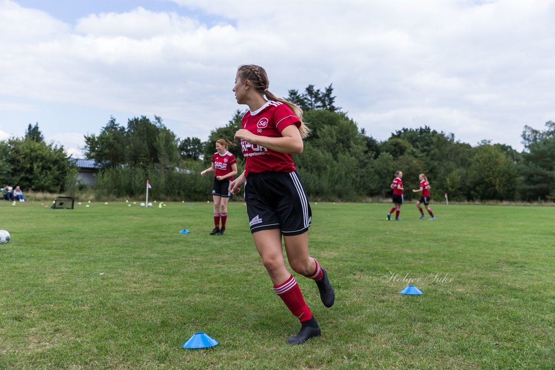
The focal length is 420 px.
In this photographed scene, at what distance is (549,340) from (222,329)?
8.59ft

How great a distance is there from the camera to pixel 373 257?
736cm

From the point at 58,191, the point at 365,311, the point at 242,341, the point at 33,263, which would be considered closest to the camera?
the point at 242,341

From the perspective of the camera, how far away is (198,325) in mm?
3652

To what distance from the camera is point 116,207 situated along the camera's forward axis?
24359 millimetres

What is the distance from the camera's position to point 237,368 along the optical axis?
8.96 feet

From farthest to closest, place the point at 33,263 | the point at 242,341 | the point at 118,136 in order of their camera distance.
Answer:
the point at 118,136, the point at 33,263, the point at 242,341

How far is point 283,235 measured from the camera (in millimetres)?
3574

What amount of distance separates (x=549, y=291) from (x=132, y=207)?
22.6 meters

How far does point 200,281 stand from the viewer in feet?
17.4

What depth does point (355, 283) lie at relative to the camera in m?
5.34

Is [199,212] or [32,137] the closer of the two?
[199,212]

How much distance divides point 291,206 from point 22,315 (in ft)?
8.58

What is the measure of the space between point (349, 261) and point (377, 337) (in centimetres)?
353

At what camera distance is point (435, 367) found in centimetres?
278

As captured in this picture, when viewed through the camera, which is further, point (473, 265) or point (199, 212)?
point (199, 212)

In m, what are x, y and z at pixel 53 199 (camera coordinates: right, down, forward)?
(-17.92, 1.16, 33.28)

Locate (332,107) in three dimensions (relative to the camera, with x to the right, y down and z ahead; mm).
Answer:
(10179, -14363, 77312)

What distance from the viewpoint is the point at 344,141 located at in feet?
207

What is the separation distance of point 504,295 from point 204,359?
3.60 meters

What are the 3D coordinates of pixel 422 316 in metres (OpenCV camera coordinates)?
(1.36, 1.24, 3.90)

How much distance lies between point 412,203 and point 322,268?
43805 mm
